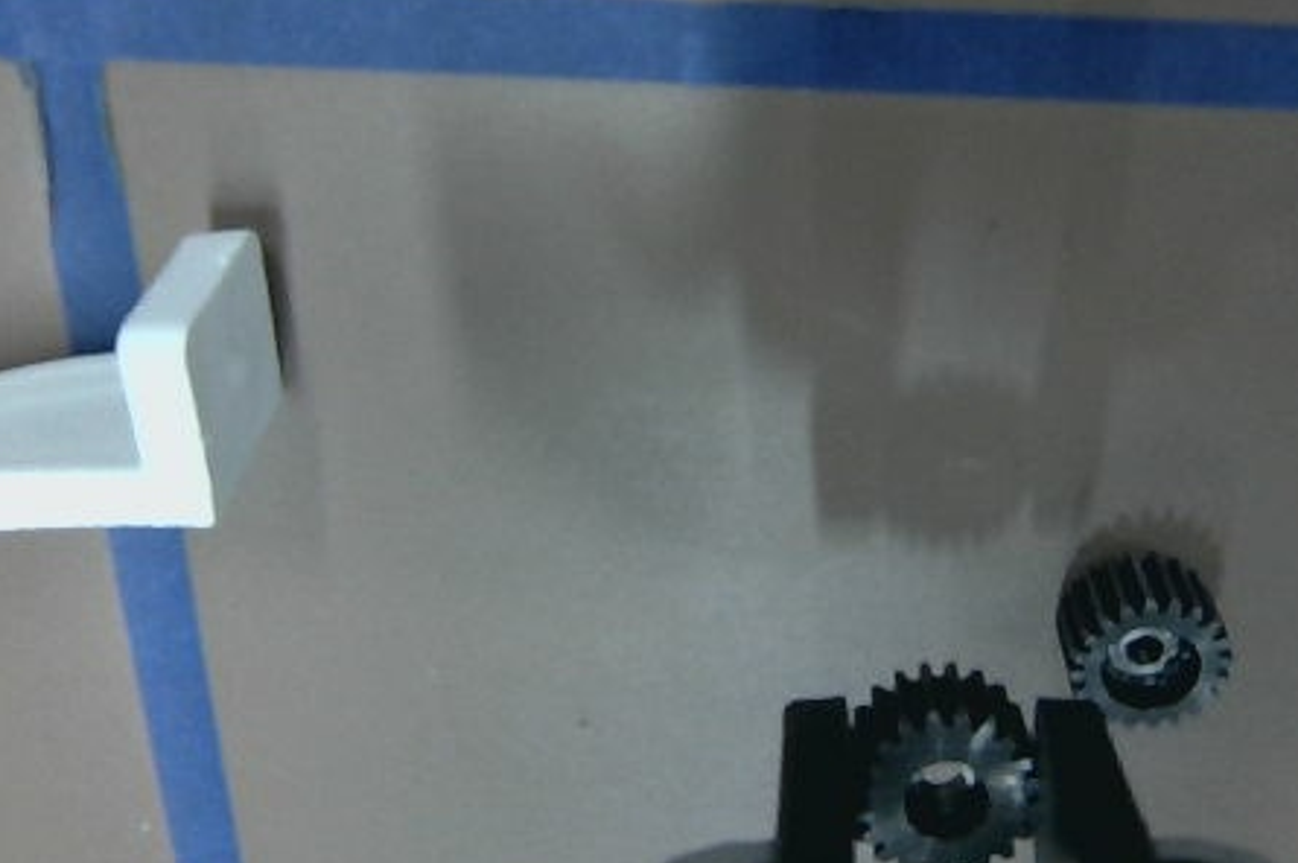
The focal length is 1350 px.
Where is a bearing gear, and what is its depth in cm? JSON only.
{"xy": [940, 733], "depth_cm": 14.4}
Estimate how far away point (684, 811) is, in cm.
20.1
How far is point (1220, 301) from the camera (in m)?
0.17
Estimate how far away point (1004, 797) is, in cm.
14.5
